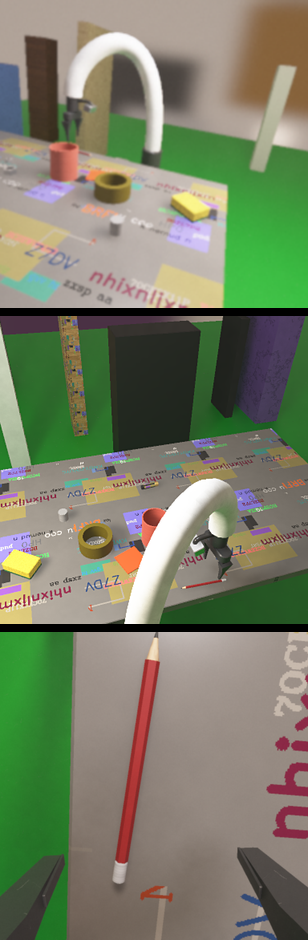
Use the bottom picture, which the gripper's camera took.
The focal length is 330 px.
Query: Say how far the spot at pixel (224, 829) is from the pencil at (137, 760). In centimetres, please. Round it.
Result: 6
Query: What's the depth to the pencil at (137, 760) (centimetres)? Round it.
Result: 17
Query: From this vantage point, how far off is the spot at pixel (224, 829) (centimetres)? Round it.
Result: 19
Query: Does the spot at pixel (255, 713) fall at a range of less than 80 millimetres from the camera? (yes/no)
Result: no
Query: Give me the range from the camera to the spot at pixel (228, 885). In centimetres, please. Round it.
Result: 20
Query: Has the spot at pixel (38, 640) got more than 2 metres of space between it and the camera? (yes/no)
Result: no
